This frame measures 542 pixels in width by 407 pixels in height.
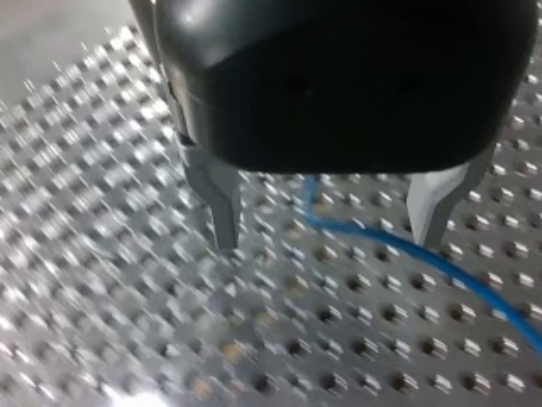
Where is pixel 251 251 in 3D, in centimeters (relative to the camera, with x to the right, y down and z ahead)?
(-0.9, 2.3, 24.5)

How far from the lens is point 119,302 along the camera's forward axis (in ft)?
0.788

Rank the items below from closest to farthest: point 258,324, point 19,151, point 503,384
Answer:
1. point 503,384
2. point 258,324
3. point 19,151

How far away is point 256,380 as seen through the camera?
21.5 centimetres

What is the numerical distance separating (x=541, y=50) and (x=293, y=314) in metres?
0.202

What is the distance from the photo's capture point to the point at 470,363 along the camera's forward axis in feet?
0.677

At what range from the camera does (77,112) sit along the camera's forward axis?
302 millimetres

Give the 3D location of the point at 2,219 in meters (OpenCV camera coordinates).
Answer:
(-0.138, 0.008, 0.271)

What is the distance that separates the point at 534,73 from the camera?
0.907 feet

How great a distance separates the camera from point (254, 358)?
0.219 metres

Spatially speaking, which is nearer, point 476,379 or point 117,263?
point 476,379

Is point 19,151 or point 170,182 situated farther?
point 19,151

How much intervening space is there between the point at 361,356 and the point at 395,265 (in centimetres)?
4.5

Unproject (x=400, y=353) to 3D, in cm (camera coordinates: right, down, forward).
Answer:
(5.4, 6.3, 21.2)

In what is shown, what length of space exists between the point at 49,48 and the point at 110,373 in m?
0.214

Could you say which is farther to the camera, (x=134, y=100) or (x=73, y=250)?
(x=134, y=100)

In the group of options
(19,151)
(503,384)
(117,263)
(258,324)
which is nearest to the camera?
(503,384)

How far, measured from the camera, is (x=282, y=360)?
21.7 cm

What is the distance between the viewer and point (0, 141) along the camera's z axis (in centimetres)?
29.8

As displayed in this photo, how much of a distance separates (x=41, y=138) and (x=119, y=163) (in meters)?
0.052

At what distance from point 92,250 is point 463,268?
0.577 feet

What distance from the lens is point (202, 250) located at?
24.8cm

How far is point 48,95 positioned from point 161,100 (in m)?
0.070
